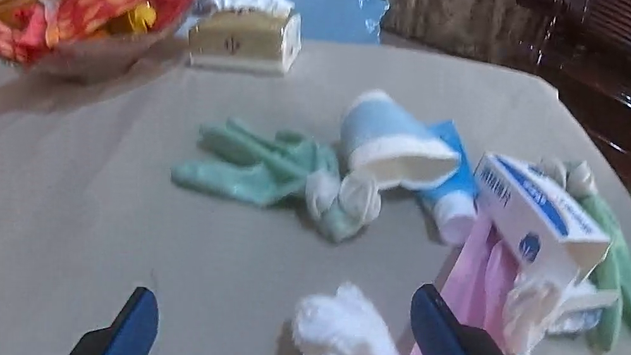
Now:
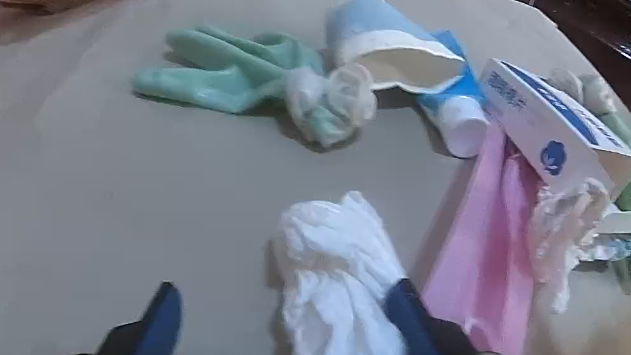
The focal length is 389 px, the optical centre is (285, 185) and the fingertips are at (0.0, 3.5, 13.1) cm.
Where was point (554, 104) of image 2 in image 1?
[534, 198]
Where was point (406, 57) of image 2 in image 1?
[408, 160]
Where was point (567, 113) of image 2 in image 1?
[545, 206]
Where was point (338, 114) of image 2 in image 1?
[349, 215]
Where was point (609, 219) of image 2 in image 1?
[571, 301]
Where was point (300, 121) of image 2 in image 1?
[317, 219]
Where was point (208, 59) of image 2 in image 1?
[237, 155]
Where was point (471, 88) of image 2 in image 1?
[466, 180]
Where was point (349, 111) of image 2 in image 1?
[359, 212]
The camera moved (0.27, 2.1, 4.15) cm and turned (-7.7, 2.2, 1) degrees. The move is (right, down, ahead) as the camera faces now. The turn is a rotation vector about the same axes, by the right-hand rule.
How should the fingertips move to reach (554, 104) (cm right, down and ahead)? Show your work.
Same point in image 1: (534, 198)
Lens distortion: too large to triangulate
Depth by eye ≈ 16.6 cm
Right of the camera ≈ 14.2 cm
Down from the camera ≈ -4.3 cm
From the fingertips = (right, down, depth) − fingertips = (14.2, -4.3, 16.6) − (0.0, 3.5, 13.1) = (14.2, -7.8, 3.5) cm
Between the fingers? no
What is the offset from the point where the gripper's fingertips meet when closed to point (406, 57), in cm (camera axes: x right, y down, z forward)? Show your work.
Same point in image 1: (408, 160)
Lens distortion: too large to triangulate
Depth by eye ≈ 20.1 cm
Right of the camera ≈ 6.8 cm
Down from the camera ≈ -7.1 cm
From the fingertips = (right, down, depth) − fingertips = (6.8, -7.1, 20.1) − (0.0, 3.5, 13.1) = (6.8, -10.6, 7.0) cm
Between the fingers? no
